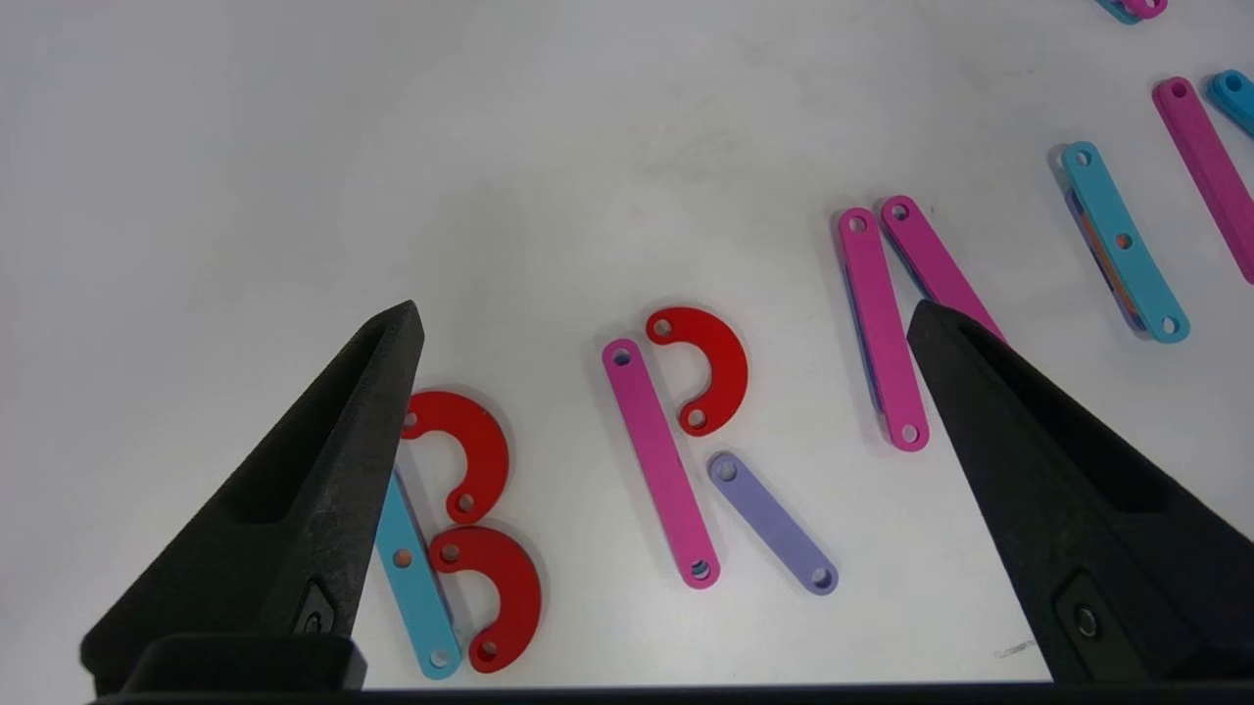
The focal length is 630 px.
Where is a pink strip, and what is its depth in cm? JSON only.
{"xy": [647, 422], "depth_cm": 31.9}
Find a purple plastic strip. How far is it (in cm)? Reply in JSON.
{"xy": [807, 564], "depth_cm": 31.9}
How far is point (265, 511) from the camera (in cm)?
7.8
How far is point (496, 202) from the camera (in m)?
0.342
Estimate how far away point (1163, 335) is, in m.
0.332
